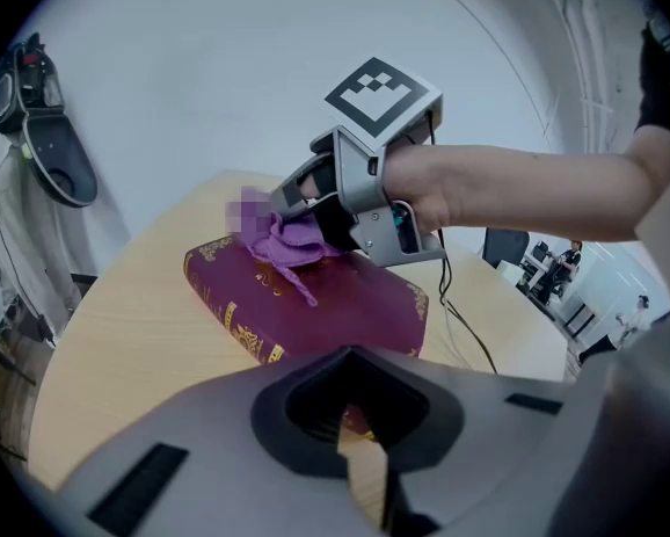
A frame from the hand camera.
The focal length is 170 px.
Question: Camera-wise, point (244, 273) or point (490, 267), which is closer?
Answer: point (244, 273)

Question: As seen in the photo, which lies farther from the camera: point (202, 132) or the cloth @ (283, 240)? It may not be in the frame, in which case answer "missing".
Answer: point (202, 132)

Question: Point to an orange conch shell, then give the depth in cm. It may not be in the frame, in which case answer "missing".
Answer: missing

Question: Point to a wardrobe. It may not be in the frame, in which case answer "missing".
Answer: missing

